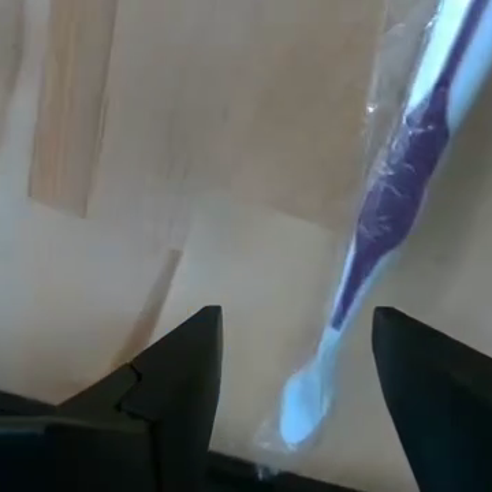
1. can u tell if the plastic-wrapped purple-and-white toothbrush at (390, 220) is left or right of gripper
That's right.
